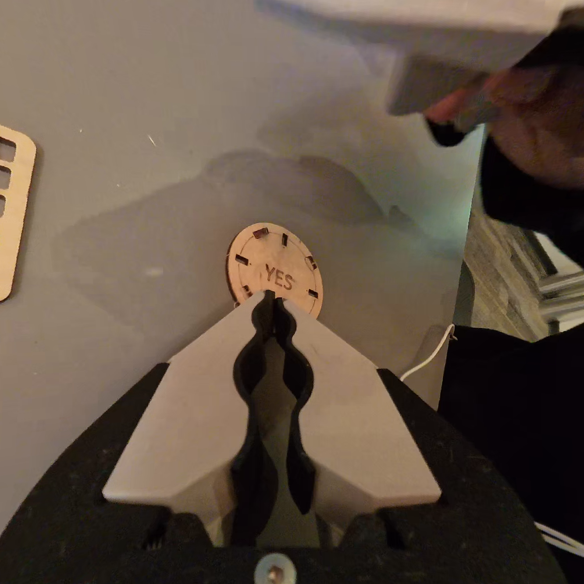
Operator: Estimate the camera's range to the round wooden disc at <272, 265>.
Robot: 163 mm
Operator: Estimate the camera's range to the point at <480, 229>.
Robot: 2375 mm
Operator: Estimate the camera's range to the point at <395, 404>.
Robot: 82 mm
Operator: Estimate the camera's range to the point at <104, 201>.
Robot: 125 mm
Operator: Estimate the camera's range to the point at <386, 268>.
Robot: 226 mm
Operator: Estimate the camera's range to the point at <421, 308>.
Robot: 239 mm
